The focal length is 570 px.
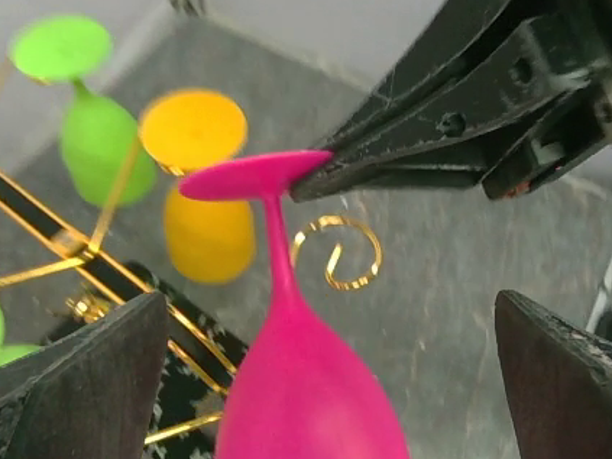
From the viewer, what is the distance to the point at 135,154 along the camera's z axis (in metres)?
0.531

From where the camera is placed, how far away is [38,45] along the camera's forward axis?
464 millimetres

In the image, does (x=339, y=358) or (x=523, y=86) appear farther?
(x=339, y=358)

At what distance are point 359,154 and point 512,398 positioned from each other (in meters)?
0.108

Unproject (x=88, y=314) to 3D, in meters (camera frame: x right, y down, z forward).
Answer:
(-0.228, 0.090, 0.606)

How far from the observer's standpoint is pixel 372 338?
24.60 inches

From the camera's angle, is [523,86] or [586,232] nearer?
[523,86]

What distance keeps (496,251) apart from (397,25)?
1.098 ft

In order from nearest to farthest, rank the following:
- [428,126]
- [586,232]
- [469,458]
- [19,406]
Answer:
[19,406], [428,126], [469,458], [586,232]

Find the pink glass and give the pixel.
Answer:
(316, 443)

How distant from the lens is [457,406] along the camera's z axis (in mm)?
586

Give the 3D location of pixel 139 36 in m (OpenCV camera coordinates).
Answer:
(-0.251, -0.291, 0.863)

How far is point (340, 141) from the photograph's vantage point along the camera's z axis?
0.213 meters

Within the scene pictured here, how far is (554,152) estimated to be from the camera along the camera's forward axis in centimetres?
19.4

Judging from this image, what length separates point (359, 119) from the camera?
20.7cm

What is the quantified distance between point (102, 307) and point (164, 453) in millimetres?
165

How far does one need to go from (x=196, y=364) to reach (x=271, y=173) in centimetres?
16.9

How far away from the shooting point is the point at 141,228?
69.8 cm
